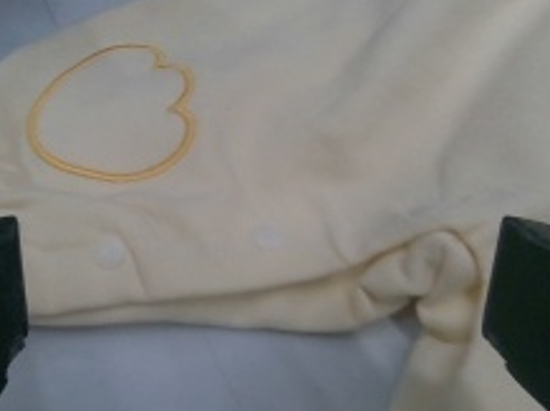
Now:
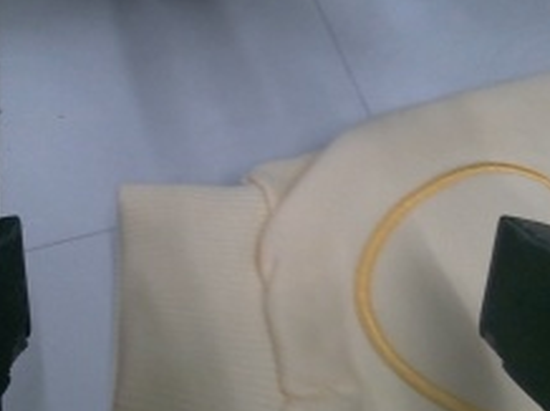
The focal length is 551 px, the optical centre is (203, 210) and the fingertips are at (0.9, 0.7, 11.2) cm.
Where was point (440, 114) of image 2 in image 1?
[72, 32]
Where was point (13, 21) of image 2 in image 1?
out of view
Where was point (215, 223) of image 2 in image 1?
out of view
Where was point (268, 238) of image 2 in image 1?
out of view
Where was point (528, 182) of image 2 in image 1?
[136, 51]
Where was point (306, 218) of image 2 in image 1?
out of view
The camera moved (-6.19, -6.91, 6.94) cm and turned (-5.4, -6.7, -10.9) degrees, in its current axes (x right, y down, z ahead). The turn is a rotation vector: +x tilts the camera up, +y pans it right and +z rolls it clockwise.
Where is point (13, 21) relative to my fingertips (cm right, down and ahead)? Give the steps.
Match in image 1: out of view, so can't triangulate
Depth ≈ 18.9 cm
Right of the camera = (x − centre x) × depth ÷ focal length = (13 − 203) × 18.9 ÷ 551 = -6.5 cm
Down from the camera = (y − centre y) × depth ÷ focal length = (21 − 210) × 18.9 ÷ 551 = -6.5 cm
From the fingertips = (right, down, depth) − fingertips = (-6.5, -6.5, 18.9) − (0.9, 0.7, 11.2) = (-7.4, -7.2, 7.7) cm
Between the fingers? no
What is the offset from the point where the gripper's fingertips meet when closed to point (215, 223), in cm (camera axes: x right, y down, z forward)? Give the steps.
Match in image 1: out of view, so can't triangulate
Depth ≈ 13.1 cm
Right of the camera = (x − centre x) × depth ÷ focal length = (215 − 203) × 13.1 ÷ 551 = 0.3 cm
Down from the camera = (y − centre y) × depth ÷ focal length = (223 − 210) × 13.1 ÷ 551 = 0.3 cm
From the fingertips = (right, down, depth) − fingertips = (0.3, 0.3, 13.1) − (0.9, 0.7, 11.2) = (-0.6, -0.4, 1.9) cm
Between the fingers? no
